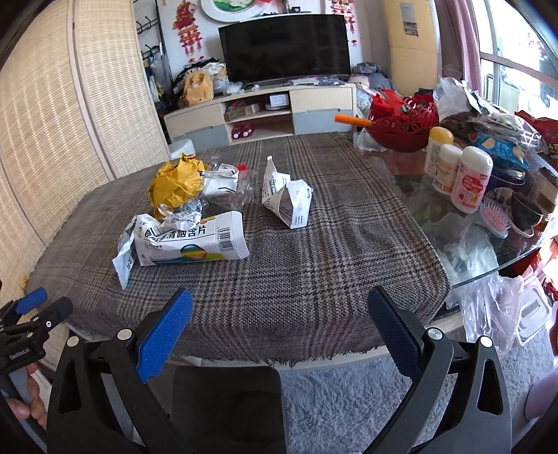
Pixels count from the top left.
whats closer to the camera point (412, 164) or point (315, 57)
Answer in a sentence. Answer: Point (412, 164) is in front.
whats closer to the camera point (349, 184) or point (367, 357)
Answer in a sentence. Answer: Point (349, 184) is in front.
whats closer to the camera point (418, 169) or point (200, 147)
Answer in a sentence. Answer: Point (418, 169) is in front.
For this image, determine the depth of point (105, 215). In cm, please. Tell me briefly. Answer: Somewhere near 43 centimeters.
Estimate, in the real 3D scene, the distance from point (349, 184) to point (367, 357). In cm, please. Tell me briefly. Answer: Approximately 41 centimeters.
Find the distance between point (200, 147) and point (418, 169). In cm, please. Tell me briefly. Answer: Straight line: 160 centimeters.
